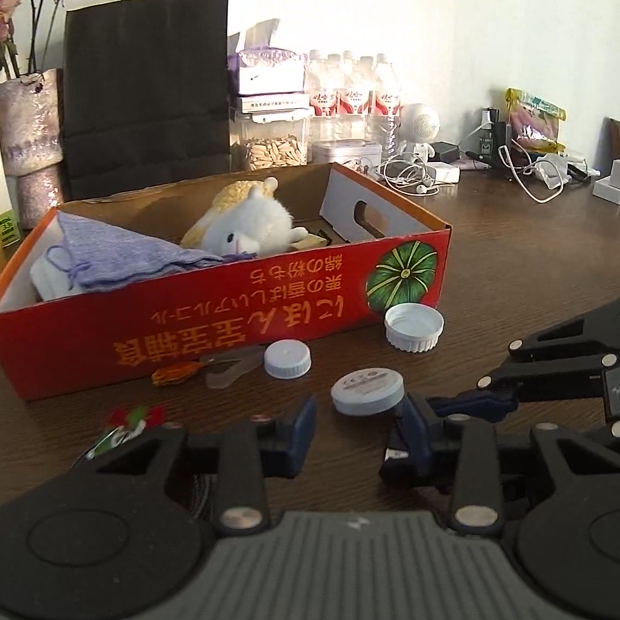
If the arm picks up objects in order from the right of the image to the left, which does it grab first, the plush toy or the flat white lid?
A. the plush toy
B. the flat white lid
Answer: B
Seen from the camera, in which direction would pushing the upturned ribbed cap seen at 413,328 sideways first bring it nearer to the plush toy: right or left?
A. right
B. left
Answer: B
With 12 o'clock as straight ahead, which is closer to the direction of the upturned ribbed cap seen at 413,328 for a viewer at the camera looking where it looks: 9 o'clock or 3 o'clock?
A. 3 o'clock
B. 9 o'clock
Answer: A
